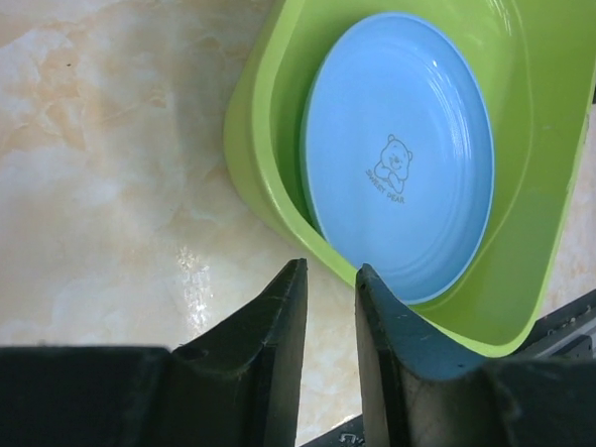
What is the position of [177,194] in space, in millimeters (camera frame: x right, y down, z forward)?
(-62, -15, 233)

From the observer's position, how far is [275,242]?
0.269m

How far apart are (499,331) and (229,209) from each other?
204 mm

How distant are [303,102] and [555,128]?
25.1 centimetres

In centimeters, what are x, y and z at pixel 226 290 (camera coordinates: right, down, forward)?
(-4.0, 3.8, 25.1)

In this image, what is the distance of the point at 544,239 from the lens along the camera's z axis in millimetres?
333

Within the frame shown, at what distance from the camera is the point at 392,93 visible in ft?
1.022

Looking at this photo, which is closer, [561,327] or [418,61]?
[418,61]

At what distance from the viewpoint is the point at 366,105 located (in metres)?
0.298

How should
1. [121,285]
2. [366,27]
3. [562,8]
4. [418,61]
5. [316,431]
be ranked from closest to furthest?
[121,285] → [366,27] → [316,431] → [418,61] → [562,8]

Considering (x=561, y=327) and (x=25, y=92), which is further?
(x=561, y=327)

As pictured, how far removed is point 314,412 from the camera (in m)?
0.291

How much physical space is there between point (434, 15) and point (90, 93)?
0.281 m

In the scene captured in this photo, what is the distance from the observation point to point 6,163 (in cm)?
18.9

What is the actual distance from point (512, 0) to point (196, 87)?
34.7cm

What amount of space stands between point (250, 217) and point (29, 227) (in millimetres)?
109

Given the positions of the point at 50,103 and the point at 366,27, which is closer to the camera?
the point at 50,103

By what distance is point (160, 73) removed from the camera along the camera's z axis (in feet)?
0.741

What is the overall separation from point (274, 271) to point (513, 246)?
20.7cm

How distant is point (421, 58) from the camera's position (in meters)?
0.314

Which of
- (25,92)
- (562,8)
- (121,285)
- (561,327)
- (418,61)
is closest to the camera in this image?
(25,92)

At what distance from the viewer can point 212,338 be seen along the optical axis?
8.6 cm

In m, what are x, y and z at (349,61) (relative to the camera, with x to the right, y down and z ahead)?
(0.033, -0.105, 0.278)
